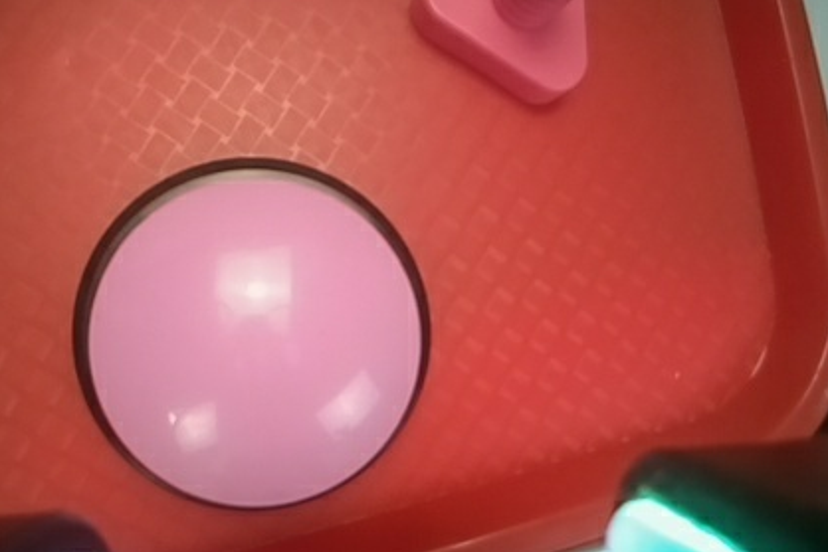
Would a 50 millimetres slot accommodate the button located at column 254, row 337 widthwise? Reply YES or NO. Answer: NO
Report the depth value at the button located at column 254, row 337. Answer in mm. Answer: 134
